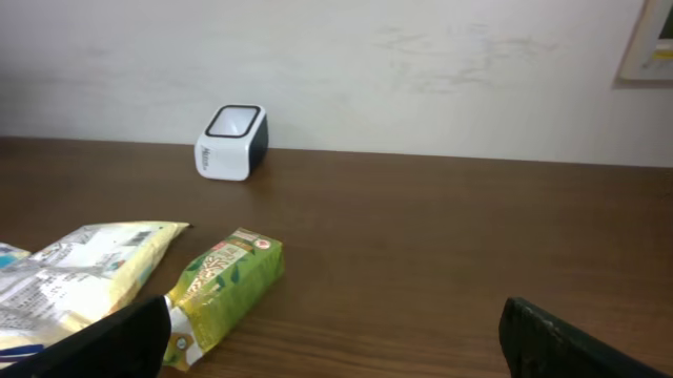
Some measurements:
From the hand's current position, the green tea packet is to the left.
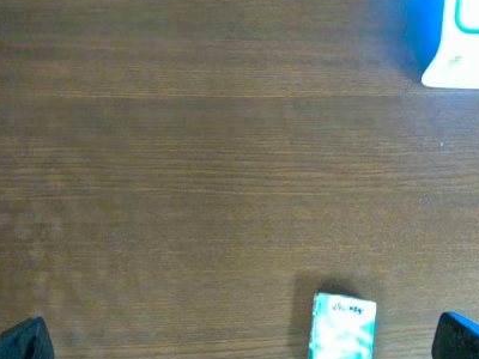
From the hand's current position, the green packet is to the right.
